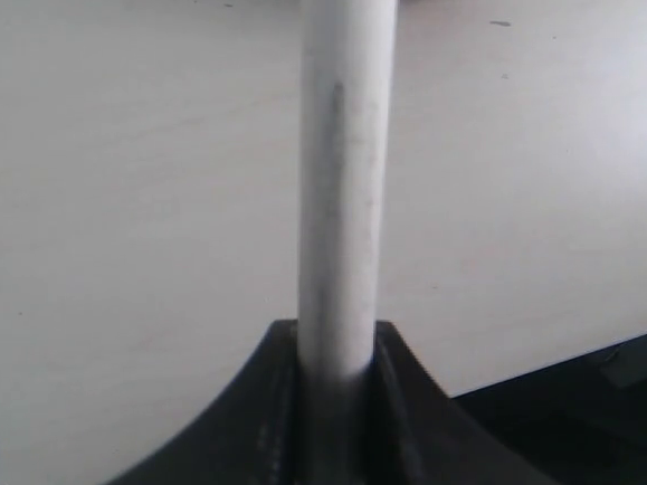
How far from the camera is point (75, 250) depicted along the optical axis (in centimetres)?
29.0

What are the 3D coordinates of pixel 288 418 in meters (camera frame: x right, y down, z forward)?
(-0.005, 0.027, 0.087)

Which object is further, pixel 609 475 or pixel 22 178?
pixel 609 475

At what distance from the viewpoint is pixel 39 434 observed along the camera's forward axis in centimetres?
29.3

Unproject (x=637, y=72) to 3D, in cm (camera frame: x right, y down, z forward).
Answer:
(20.6, -11.2, 35.6)

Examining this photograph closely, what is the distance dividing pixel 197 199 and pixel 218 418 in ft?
0.767

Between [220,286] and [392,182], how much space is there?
0.382 feet

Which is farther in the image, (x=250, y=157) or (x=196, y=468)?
(x=250, y=157)

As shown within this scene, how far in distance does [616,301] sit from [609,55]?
0.160 m

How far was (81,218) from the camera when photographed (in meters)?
0.290

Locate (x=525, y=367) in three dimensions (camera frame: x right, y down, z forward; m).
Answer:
(0.128, 0.078, 0.352)

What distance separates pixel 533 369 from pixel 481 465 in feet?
1.025

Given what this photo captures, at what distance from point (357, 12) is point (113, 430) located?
0.941 ft

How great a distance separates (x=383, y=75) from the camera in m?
0.077

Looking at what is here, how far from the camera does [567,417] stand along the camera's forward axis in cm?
36.6

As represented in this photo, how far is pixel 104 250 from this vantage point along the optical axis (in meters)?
0.293

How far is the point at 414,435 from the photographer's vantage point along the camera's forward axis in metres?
0.075

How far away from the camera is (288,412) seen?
0.282 ft

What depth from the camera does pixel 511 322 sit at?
13.69 inches

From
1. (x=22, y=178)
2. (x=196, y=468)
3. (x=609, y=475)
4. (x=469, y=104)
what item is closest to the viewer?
(x=196, y=468)

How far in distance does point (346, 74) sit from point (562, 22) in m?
0.327

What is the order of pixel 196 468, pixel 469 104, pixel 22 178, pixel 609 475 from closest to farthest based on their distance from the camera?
pixel 196 468, pixel 22 178, pixel 469 104, pixel 609 475

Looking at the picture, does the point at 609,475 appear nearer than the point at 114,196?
No
